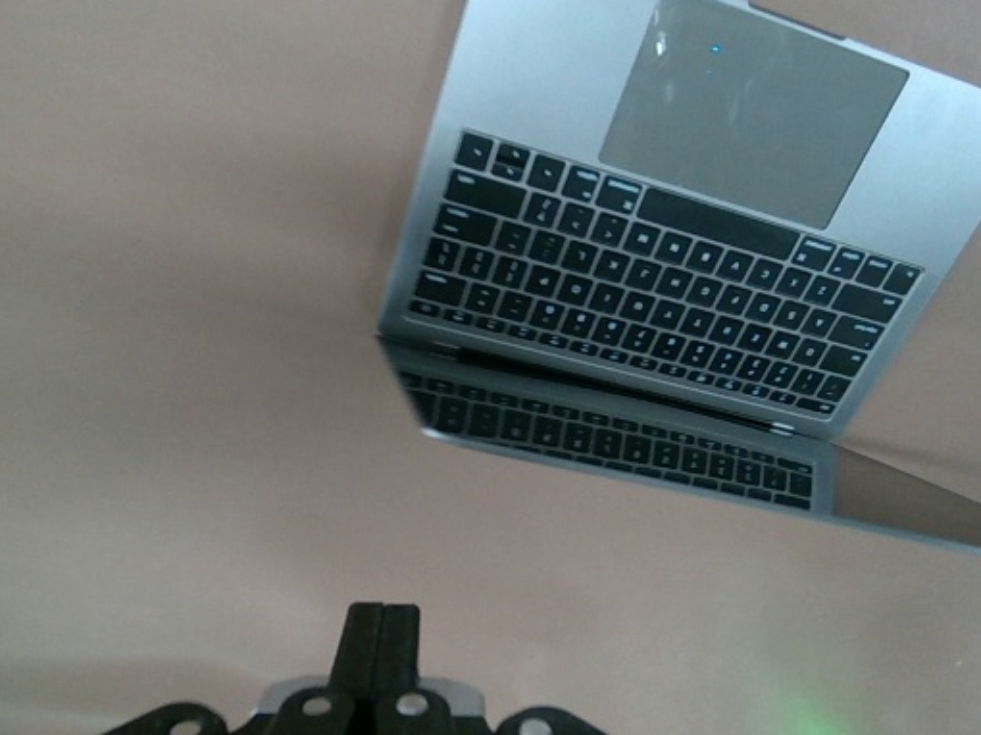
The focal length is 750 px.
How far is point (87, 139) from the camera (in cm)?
35.8
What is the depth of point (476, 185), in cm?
37.7
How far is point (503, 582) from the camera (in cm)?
51.1
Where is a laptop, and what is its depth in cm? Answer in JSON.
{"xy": [689, 199], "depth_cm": 38.6}
